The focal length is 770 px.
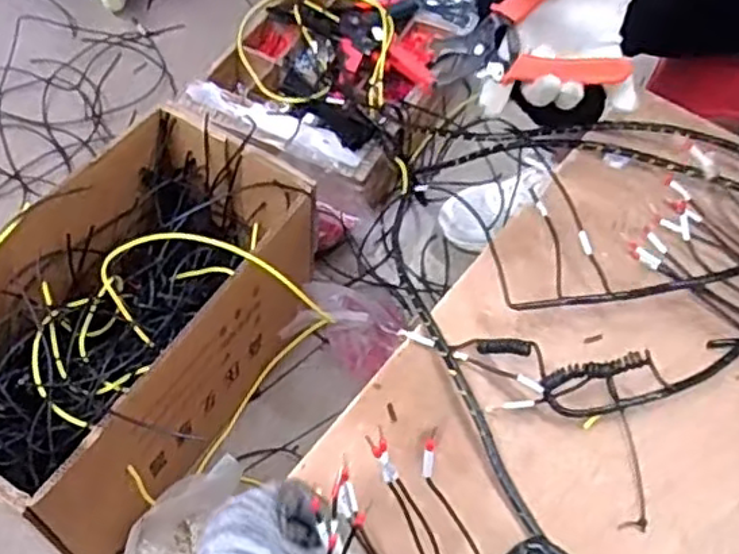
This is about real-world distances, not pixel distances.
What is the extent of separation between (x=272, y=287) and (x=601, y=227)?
0.308 m

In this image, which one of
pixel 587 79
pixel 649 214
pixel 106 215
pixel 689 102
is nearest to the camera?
pixel 587 79

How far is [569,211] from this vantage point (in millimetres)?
667

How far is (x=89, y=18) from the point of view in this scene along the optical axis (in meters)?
1.208

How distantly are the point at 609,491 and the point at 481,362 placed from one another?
124 millimetres

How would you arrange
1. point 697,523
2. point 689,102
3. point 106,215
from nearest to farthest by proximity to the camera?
point 697,523, point 106,215, point 689,102

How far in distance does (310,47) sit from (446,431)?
679 mm

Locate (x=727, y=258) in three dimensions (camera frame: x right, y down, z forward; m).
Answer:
(0.288, -0.013, 0.656)

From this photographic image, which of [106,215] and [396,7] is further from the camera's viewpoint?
[396,7]

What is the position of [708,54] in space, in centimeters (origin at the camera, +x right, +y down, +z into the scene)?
(37.8, -24.7, 92.5)

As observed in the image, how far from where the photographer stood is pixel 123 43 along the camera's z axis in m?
1.176

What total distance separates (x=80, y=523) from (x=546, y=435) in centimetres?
38.4

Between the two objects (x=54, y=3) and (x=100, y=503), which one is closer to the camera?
(x=100, y=503)

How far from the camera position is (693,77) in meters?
0.941

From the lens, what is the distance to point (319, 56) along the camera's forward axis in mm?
1053

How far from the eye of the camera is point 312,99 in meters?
0.972

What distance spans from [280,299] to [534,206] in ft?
0.903

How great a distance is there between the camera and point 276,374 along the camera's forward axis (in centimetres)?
88.8

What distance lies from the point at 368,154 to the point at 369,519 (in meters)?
0.537

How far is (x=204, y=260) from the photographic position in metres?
0.826

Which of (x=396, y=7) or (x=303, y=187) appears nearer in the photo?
(x=303, y=187)

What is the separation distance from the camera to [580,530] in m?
0.519

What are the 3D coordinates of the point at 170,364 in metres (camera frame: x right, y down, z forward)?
(-0.170, 0.074, 0.639)
